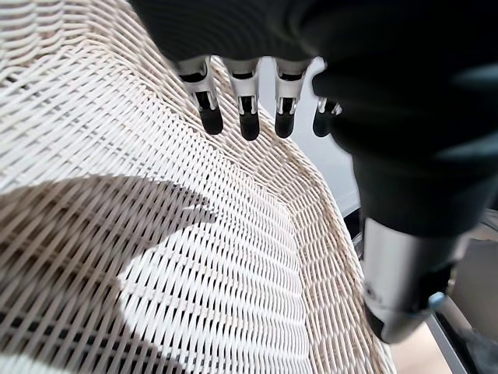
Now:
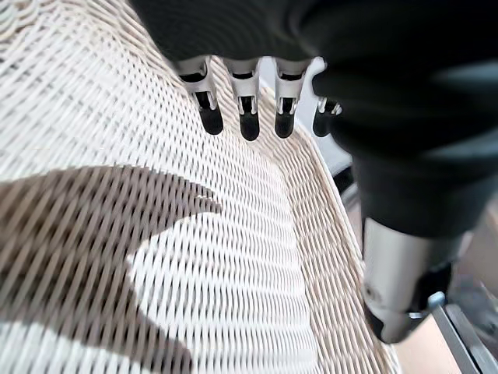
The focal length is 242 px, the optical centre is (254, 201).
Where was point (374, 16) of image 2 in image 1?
on the gripper
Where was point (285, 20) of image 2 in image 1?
on the gripper
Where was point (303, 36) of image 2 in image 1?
on the gripper
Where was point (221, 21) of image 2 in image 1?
on the gripper
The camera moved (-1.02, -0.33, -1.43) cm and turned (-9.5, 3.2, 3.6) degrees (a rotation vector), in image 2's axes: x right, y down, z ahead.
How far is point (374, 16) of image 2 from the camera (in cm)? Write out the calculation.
In image 1: it moves with the camera, so can't triangulate
Estimated depth ≈ 4.3 cm
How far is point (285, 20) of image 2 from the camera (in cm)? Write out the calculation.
In image 1: it moves with the camera, so can't triangulate
Estimated depth ≈ 5.7 cm
